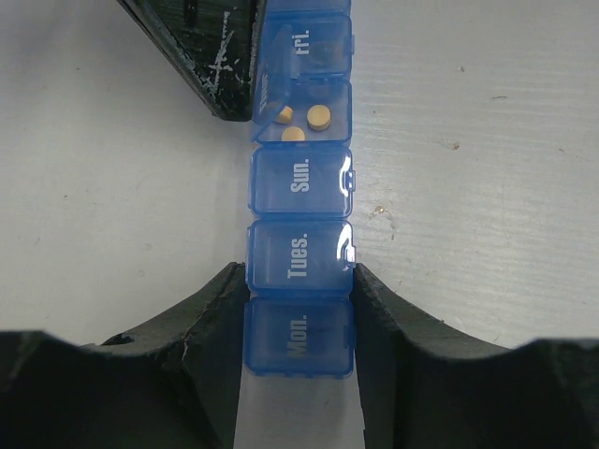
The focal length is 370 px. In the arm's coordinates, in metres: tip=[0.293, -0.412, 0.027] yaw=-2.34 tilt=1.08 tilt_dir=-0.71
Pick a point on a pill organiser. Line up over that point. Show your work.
Pill organiser: at (299, 248)
Going straight down, the gripper lands at: (300, 272)
Offset right in the picture ≈ 0.002 m
Offset up in the picture ≈ 0.007 m
Picture right, in the arm's axes = (cos(yaw), sin(yaw)) = (cos(-2.34), sin(-2.34)) = (-0.696, -0.718)
Picture up, in the arm's axes = (-sin(yaw), cos(yaw)) = (0.718, -0.696)
Move = offset right * picture right + offset up * picture up = 0.002 * (-0.696, -0.718) + 0.007 * (0.718, -0.696) = (0.004, -0.006) m
Target = tip + move = (0.293, -0.412) + (0.004, -0.006) = (0.297, -0.418) m
Length of the move = sqrt(0.004^2 + (-0.006)^2) = 0.007 m
Lined up before the move (within 0.02 m)? 0.007 < 0.02, so yes
